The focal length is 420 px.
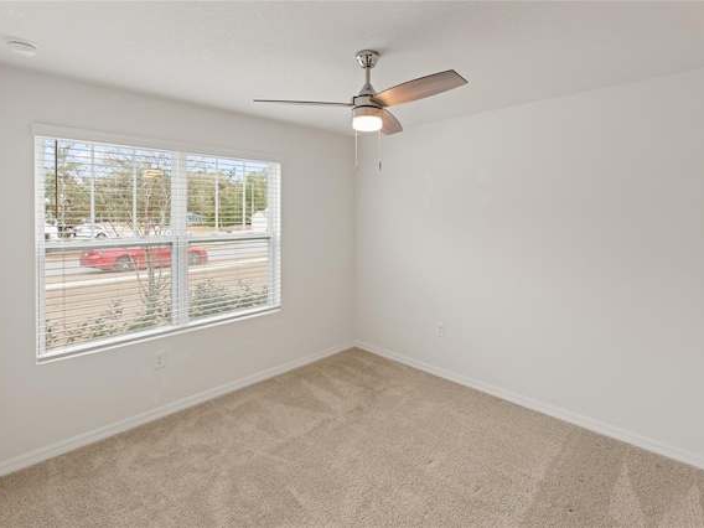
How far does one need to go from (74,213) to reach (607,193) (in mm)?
3473

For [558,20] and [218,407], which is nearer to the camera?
[558,20]

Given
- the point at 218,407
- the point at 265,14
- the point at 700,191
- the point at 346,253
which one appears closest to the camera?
the point at 265,14

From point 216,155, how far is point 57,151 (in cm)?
105

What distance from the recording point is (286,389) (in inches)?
141

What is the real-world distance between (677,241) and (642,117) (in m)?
0.80

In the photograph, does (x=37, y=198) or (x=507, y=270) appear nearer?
(x=37, y=198)

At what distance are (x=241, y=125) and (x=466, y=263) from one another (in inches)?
87.4

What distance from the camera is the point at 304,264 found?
4.12 metres

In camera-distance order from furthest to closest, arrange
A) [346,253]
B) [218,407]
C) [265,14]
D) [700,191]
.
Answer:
[346,253]
[218,407]
[700,191]
[265,14]

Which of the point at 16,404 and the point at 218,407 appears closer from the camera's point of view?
the point at 16,404

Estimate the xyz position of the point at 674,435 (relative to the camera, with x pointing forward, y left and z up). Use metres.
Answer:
(2.56, -2.01, -1.07)

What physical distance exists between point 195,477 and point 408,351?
2286 millimetres

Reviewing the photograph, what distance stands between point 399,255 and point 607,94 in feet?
7.01

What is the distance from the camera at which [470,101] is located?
3.04m

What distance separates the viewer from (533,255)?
3.16 m

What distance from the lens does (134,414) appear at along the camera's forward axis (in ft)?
9.88

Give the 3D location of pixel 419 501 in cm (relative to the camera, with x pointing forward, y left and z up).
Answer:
(221, -36, -126)

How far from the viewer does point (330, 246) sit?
4.34 meters

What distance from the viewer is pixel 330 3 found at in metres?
1.69

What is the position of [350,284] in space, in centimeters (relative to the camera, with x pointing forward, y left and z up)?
(459, 2, -22)

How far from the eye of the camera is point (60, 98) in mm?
2590

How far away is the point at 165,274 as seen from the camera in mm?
3227
